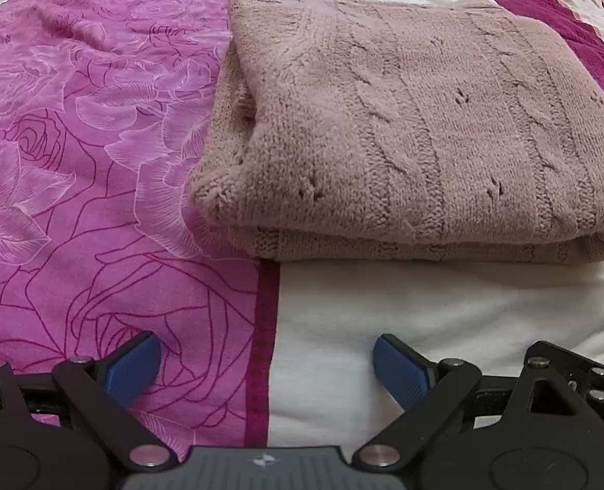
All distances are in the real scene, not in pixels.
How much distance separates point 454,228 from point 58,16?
383 mm

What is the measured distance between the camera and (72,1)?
1.017ft

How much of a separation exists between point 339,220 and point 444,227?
4.0cm

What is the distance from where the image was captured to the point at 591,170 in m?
0.134

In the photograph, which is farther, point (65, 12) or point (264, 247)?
point (65, 12)

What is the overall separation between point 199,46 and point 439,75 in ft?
0.587

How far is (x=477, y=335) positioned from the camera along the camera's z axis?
14.7 cm

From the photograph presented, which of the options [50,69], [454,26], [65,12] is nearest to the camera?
[454,26]

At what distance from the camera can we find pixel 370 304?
0.152 m

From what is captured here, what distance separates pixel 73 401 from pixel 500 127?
0.179m

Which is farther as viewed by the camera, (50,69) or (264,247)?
(50,69)

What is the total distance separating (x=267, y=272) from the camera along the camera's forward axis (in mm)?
158

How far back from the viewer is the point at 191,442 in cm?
12.3

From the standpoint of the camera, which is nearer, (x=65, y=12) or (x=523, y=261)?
(x=523, y=261)

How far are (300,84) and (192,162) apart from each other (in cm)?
7.3

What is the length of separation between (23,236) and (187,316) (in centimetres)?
9.3

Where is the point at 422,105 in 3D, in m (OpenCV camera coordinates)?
(0.051, -0.058, 0.151)

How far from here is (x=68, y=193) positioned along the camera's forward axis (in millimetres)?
166

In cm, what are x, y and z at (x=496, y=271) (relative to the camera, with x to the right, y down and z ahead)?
(9.0, 1.2, 16.4)

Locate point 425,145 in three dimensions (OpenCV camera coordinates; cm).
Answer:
(4.8, -3.8, 14.0)

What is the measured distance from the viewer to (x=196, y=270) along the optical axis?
15.6 centimetres

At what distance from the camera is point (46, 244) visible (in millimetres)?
151

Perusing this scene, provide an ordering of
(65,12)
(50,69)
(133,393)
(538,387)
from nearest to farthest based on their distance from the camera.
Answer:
1. (538,387)
2. (133,393)
3. (50,69)
4. (65,12)
